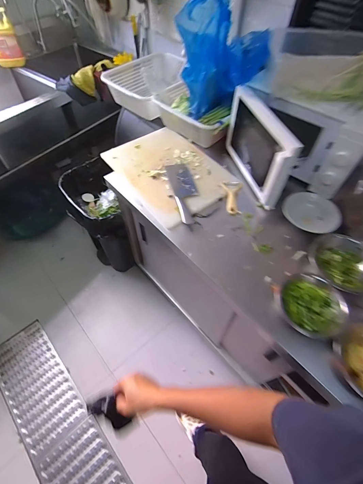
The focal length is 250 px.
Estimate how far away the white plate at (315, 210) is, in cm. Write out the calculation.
Edges: (284, 199), (340, 226)
True span ≈ 19.2 cm
Apparent span = √((340 − 284)² + (226 − 199)²) = 62 px
Depth = focal length × true span ÷ apparent span = 250 × 19.2 ÷ 62 = 77.4 cm
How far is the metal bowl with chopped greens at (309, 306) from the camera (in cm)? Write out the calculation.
Edges: (279, 305), (347, 305)
True span ≈ 17.0 cm
Apparent span = 347 − 279 = 68 px
Depth = focal length × true span ÷ apparent span = 250 × 17.0 ÷ 68 = 62.5 cm
